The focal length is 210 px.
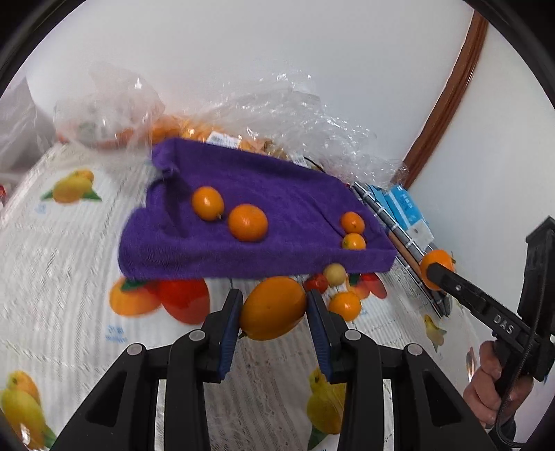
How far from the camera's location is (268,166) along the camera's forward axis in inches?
13.54

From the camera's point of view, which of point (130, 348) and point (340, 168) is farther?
point (340, 168)

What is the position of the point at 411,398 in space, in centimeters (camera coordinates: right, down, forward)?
(4.4, 5.1, 4.3)

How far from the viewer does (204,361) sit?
2.65 inches

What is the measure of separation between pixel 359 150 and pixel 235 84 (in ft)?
1.238

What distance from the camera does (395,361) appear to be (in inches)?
2.51

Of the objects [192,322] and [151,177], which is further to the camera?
[151,177]

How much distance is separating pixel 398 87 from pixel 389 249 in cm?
51.2

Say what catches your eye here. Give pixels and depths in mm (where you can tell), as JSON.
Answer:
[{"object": "purple towel", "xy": [242, 194], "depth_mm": 281}, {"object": "oval orange kumquat", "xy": [272, 307], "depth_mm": 104}, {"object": "fruit-print tablecloth", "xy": [68, 261]}]

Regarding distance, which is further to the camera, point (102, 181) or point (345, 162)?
point (345, 162)

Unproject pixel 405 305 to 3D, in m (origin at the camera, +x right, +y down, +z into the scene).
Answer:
(0.201, 0.099, 0.270)

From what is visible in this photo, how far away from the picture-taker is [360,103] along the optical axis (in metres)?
0.452

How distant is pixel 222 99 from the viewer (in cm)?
35.9

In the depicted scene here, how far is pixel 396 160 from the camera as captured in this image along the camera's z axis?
62.8 centimetres

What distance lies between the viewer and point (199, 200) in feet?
0.661

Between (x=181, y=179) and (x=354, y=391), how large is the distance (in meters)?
0.273

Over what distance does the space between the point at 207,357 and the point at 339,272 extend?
0.178 meters

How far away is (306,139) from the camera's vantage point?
1.442 ft
